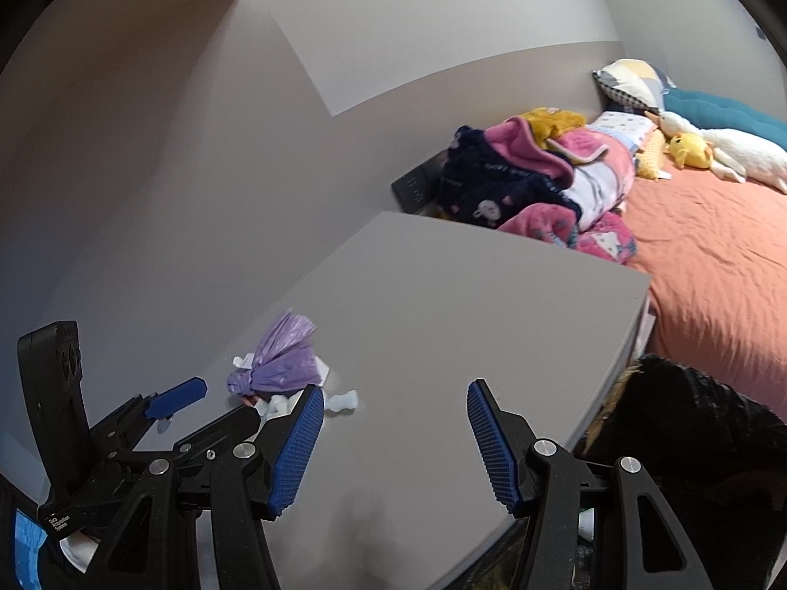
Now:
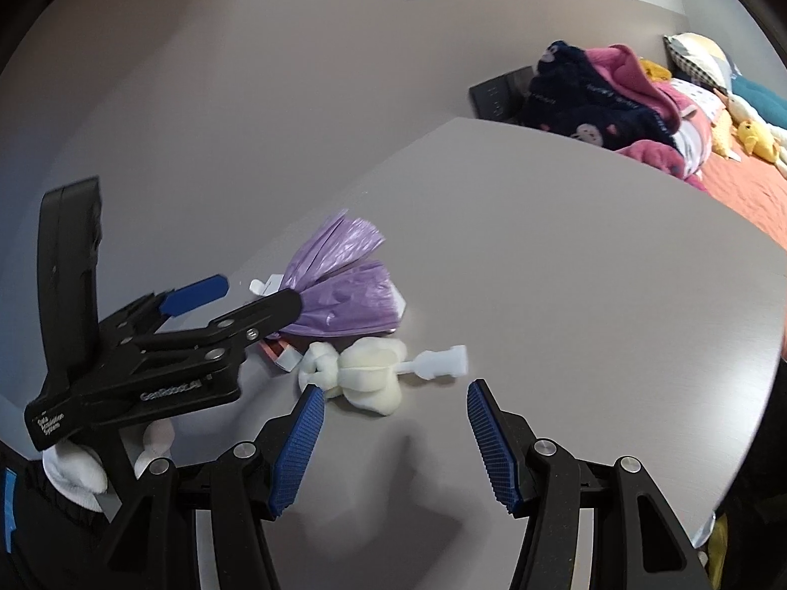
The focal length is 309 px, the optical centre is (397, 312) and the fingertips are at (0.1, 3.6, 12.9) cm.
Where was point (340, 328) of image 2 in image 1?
[289, 386]
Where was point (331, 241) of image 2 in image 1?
[282, 331]
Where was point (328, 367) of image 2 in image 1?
[282, 408]
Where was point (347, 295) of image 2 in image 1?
[291, 366]
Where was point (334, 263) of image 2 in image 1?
[284, 345]
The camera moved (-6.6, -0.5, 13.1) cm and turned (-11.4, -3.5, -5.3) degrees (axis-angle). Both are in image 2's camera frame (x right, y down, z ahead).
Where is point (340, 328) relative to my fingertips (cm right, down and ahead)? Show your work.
Same point in image 1: (289, 386)
Lens distortion: too large to triangulate
Depth by eye: about 20.1 cm
Right of the camera = (x - centre x) * depth / focal length = (340 - 397) * 20.1 / 309 = -3.7 cm
Down from the camera = (y - centre y) * depth / focal length = (328 - 312) * 20.1 / 309 = 1.0 cm
From the fingertips = (right, down, depth) - fingertips = (-3.7, 1.0, 20.1) - (0.1, 3.6, 12.9) = (-3.8, -2.6, 7.2) cm
Is that point where the fingertips would close? no
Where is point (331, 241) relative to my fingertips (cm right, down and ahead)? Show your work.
Same point in image 1: (282, 331)
Lens distortion: too large to triangulate
Depth by eye: about 23.4 cm
Right of the camera: about -5.1 cm
Down from the camera: about -5.5 cm
From the fingertips = (right, down, depth) - fingertips = (-5.1, -5.5, 23.4) - (0.1, 3.6, 12.9) = (-5.2, -9.1, 10.5) cm
Is that point where the fingertips would close? no
